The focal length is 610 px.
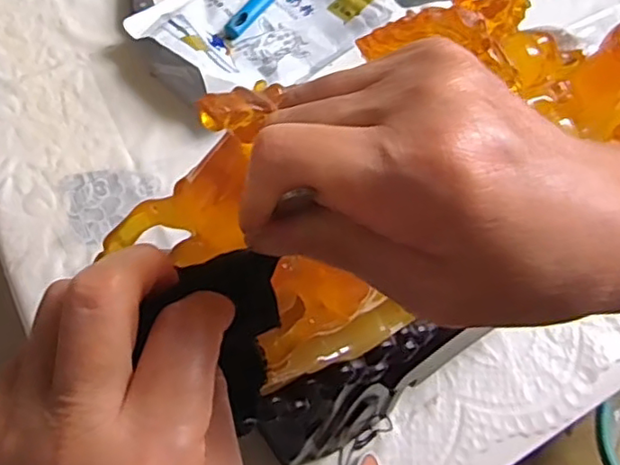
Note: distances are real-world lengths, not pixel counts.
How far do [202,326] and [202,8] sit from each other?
54.7cm

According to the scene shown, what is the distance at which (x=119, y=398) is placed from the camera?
0.166 meters

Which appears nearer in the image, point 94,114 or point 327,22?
point 94,114

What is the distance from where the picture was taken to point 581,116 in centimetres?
40.3

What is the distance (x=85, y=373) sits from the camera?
0.160m

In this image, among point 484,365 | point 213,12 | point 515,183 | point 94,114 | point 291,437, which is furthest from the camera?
point 213,12

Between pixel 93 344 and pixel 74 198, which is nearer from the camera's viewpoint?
pixel 93 344

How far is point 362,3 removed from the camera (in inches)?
26.59

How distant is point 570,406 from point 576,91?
235 mm

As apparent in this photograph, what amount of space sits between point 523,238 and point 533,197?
0.40 inches

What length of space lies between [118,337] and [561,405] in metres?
0.414

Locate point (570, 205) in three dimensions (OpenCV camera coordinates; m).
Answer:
(0.062, -0.007, 0.159)

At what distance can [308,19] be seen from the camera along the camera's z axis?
664 mm

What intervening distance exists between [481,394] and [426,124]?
1.262 feet

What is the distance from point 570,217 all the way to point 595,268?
0.016 meters

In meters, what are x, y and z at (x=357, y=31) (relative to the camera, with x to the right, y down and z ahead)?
(0.050, -0.220, 0.659)

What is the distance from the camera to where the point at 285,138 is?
5.96 inches

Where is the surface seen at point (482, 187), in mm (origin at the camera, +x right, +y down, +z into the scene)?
(38, -11, 145)

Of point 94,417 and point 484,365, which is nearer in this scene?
point 94,417

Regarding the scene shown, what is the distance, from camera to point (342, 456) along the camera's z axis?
0.460m

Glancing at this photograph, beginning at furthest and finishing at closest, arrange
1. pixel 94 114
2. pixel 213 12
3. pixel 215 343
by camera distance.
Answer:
1. pixel 213 12
2. pixel 94 114
3. pixel 215 343

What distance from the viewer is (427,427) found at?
0.477 m

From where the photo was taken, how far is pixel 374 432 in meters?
0.468
